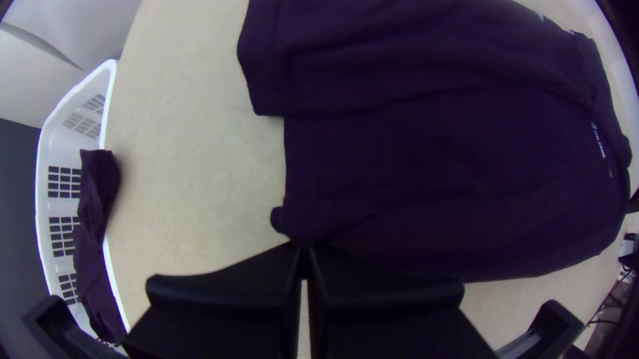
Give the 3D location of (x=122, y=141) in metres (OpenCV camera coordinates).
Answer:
(-0.196, -0.045, 0.188)

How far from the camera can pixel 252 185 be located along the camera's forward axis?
16.2 centimetres

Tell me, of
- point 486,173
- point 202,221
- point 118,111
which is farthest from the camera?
point 118,111

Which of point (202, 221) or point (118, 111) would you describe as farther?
point (118, 111)

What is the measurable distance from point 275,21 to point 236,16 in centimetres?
8.9

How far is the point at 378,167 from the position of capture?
14.0 cm

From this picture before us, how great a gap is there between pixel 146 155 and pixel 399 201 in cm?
21.8

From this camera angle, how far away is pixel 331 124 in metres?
0.149

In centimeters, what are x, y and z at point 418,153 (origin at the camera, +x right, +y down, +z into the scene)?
(7.5, -2.0, 13.6)

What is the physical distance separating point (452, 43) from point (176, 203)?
253 mm

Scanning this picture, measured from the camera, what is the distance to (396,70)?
13.1 centimetres

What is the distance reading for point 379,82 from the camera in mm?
135

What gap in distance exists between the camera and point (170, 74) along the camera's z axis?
0.600 feet

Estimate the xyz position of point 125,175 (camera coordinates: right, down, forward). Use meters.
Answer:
(-0.183, -0.008, 0.184)

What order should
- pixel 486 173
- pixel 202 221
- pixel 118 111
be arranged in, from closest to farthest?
pixel 486 173
pixel 202 221
pixel 118 111

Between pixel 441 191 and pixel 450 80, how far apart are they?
8.2 centimetres

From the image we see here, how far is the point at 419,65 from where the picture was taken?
0.128 metres

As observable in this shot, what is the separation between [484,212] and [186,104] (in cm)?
25.4

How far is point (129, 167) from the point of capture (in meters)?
0.184

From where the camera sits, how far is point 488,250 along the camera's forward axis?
125 mm

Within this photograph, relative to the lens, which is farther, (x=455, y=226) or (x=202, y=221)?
(x=202, y=221)

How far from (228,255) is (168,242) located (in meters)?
0.062

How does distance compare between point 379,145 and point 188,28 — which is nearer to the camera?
point 379,145
